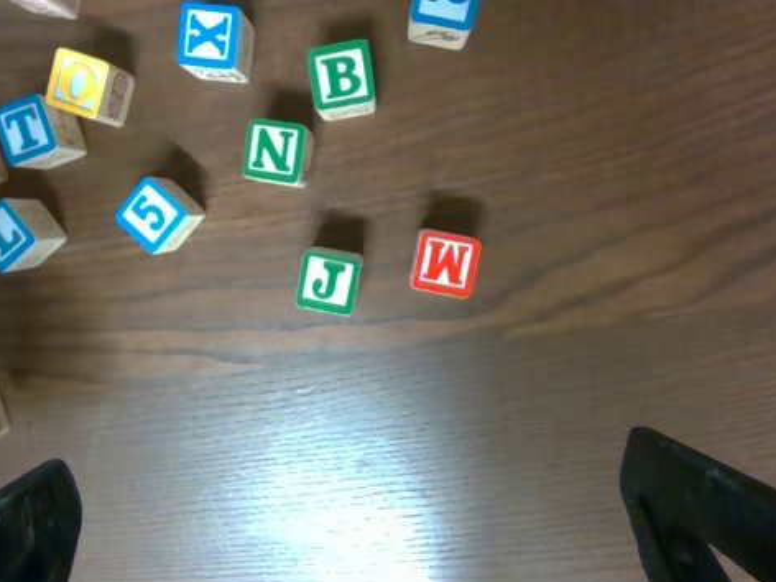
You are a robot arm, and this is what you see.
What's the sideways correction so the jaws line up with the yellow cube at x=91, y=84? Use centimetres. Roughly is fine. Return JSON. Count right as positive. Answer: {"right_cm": -12}
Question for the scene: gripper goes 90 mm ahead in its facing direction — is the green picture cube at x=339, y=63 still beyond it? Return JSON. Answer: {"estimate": true}
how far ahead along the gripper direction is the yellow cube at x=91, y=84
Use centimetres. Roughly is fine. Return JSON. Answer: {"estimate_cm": 22}
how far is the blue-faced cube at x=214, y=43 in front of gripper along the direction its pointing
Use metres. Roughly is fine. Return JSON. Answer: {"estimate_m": 0.22}
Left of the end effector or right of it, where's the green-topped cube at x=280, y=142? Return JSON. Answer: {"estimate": "left"}
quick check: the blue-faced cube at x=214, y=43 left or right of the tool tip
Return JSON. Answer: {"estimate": "left"}
